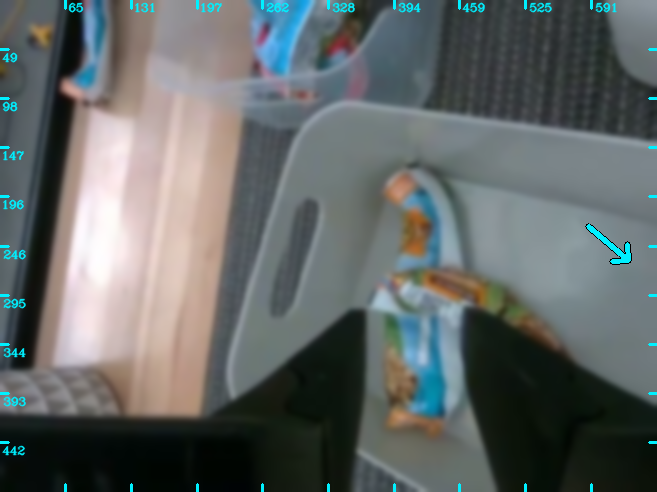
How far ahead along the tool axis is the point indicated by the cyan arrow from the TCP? 87 mm.
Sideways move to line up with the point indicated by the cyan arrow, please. 110 mm to the right.
